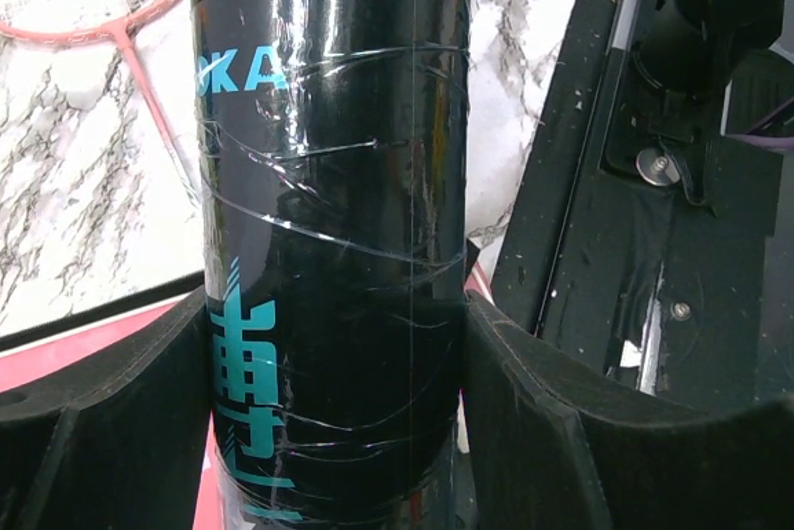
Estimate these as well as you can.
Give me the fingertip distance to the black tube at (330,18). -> I'd put it at 0.079 m.
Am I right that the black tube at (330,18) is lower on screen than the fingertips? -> No.
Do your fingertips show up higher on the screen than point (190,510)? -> Yes.
